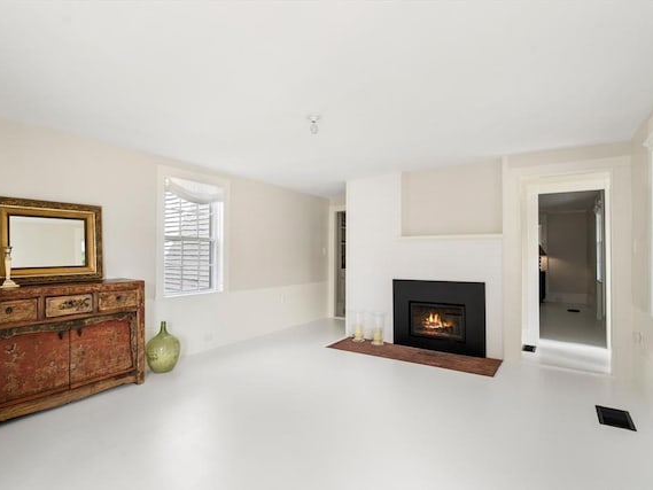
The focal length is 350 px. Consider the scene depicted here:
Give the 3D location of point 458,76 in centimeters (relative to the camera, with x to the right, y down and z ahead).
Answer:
(82, -105, 217)

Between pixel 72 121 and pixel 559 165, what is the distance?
15.4 ft

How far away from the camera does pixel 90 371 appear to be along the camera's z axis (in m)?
2.88

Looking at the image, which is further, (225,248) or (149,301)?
(225,248)

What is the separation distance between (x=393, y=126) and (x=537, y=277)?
3.25 m

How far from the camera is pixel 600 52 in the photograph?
193 centimetres

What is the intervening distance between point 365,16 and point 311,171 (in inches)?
121

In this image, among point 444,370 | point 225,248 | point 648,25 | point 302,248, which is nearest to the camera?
point 648,25

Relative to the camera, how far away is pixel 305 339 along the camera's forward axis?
16.3 ft

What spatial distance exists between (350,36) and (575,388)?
3544 mm

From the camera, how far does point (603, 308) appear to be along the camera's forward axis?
22.6 feet

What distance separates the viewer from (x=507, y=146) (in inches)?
144

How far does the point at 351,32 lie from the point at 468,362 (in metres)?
3.57

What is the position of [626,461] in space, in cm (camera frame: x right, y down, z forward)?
(177, 128, 209)

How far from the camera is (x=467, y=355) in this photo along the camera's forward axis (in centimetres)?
422

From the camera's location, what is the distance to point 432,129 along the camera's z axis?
3.13 meters

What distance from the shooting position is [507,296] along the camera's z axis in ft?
13.2

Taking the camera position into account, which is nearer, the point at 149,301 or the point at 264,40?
the point at 264,40

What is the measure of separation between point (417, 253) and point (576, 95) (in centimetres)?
254

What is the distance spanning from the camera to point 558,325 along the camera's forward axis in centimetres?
621

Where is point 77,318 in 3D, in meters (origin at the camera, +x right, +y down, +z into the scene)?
(-2.06, 0.61, 2.81)

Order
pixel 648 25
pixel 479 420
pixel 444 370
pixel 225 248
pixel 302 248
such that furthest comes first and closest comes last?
pixel 302 248
pixel 225 248
pixel 444 370
pixel 479 420
pixel 648 25

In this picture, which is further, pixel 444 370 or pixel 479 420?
pixel 444 370
